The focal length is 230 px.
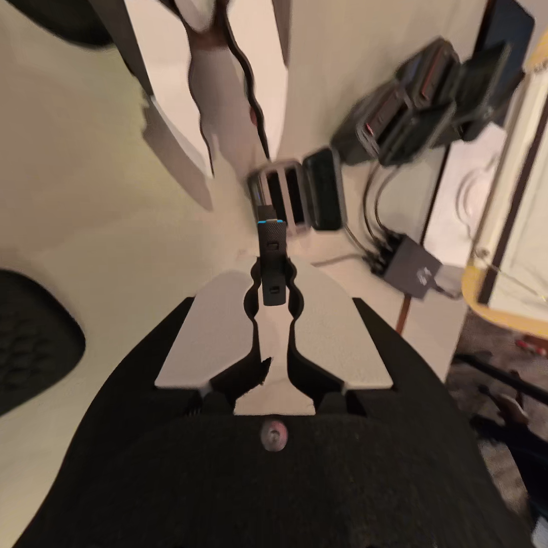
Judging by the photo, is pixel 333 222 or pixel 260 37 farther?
pixel 333 222

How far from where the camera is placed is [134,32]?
0.392 ft

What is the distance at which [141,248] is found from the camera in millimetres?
238

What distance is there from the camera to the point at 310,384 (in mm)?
71

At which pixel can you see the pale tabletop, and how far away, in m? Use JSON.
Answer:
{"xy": [104, 207], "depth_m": 0.220}

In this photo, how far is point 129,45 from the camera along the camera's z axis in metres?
0.12

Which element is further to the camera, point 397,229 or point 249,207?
point 397,229

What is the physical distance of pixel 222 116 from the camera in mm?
238

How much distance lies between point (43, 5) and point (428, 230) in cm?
47.7

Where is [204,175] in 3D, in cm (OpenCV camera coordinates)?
(-7.4, -10.5, 24.4)

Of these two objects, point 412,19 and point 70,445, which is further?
point 412,19

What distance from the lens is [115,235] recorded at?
0.23 metres

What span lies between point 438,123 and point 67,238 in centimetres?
37.0

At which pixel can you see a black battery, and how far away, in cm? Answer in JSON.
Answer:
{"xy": [272, 261], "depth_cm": 12.7}

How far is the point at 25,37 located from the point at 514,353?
114.91 inches

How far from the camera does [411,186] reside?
33.9cm

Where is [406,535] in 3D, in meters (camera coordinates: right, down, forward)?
(0.022, 0.043, 0.037)

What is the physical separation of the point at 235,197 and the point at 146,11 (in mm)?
151

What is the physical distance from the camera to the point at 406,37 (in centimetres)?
28.7
